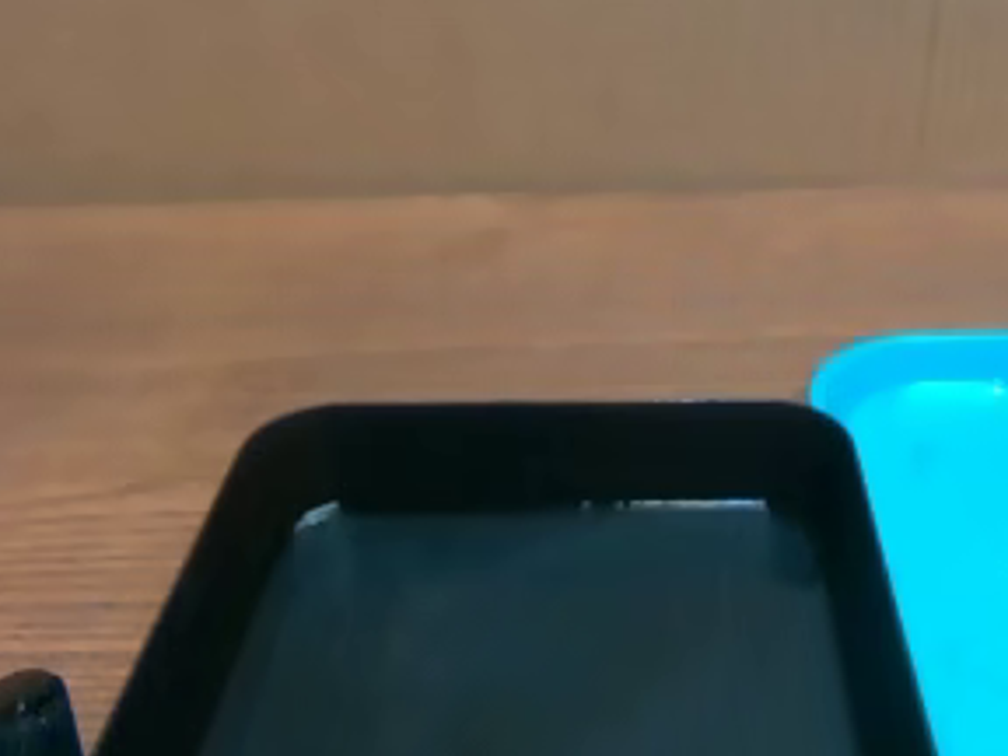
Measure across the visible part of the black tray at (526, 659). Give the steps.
Actual span: about 18.5 cm
Edge pixels: (129, 682), (910, 678)
Apparent span = sqrt((910 - 129)^2 + (682 - 678)^2) = 781 px
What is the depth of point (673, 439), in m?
0.366
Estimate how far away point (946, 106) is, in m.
0.596
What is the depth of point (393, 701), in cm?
30.5
